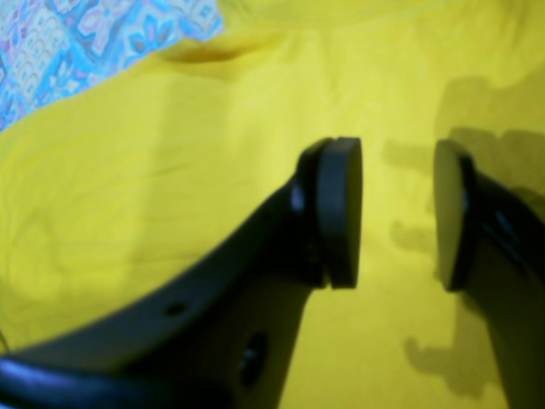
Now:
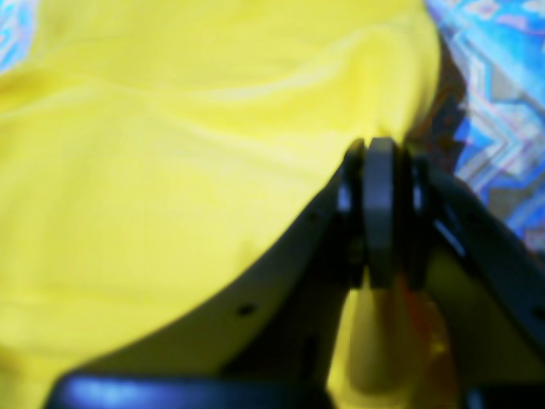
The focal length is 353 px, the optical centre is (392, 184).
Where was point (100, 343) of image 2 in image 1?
hidden
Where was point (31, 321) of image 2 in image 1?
hidden
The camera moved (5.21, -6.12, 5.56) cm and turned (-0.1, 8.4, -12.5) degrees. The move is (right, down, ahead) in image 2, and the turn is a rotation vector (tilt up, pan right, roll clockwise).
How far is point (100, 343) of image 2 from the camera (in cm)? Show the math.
Match in image 1: hidden, so can't triangulate
Depth ~ 14.5 cm
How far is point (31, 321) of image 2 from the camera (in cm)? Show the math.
Match in image 1: hidden, so can't triangulate
Depth ~ 15.0 cm
